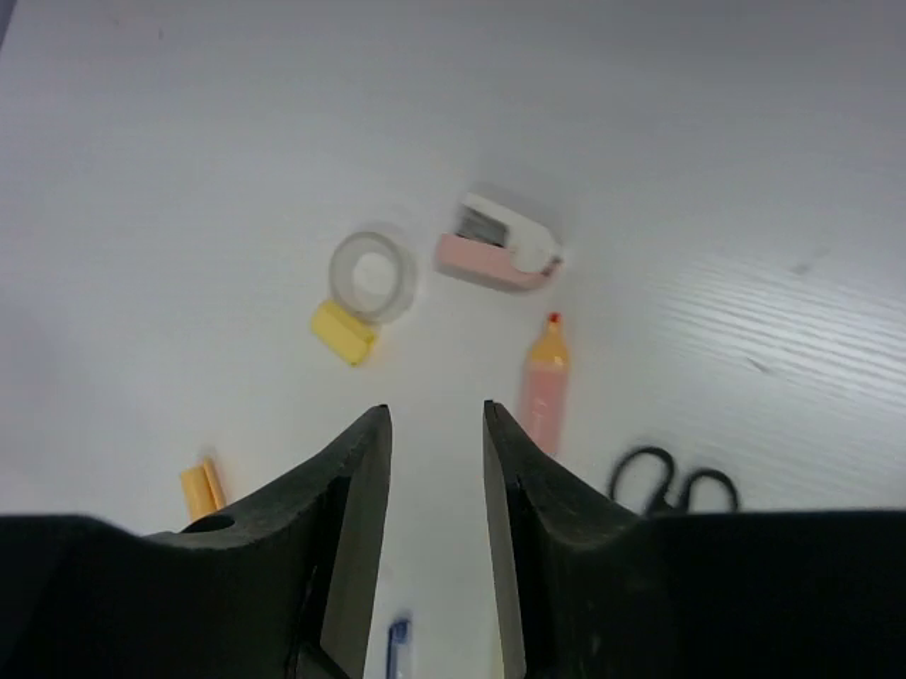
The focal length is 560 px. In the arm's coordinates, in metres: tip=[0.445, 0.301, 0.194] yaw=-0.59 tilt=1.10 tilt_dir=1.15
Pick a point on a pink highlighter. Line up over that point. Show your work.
Pink highlighter: pixel (542, 399)
Spot straight below the gripper: (546, 433)
Error right in the image ~ 0.001 m
Error up in the image ~ 0.016 m
Image right, in the arm's axes = (cos(yaw), sin(yaw)) = (cos(-0.59), sin(-0.59)) = (0.831, -0.556)
Image up, in the arm's axes = (-sin(yaw), cos(yaw)) = (0.556, 0.831)
Move = error right * image right + error up * image up = 0.001 * (0.831, -0.556) + 0.016 * (0.556, 0.831) = (0.010, 0.013) m
New position = tip + move = (0.445, 0.301) + (0.010, 0.013) = (0.455, 0.314) m
Distance to move = sqrt(0.010**2 + 0.013**2) = 0.016 m
Already lined up (within 0.02 m)? 0.016 < 0.02, so yes
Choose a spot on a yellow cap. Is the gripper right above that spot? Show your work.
Yellow cap: pixel (341, 331)
Spot straight below the gripper: (546, 433)
Error right in the image ~ -0.113 m
Error up in the image ~ 0.061 m
Image right, in the arm's axes = (cos(yaw), sin(yaw)) = (cos(-0.59), sin(-0.59)) = (0.831, -0.556)
Image up, in the arm's axes = (-sin(yaw), cos(yaw)) = (0.556, 0.831)
Move = error right * image right + error up * image up = -0.113 * (0.831, -0.556) + 0.061 * (0.556, 0.831) = (-0.060, 0.114) m
New position = tip + move = (0.445, 0.301) + (-0.060, 0.114) = (0.385, 0.415) m
Distance to move = sqrt((-0.060)**2 + 0.114**2) = 0.129 m
Lined up (within 0.02 m)? 0.129 >= 0.02, so no
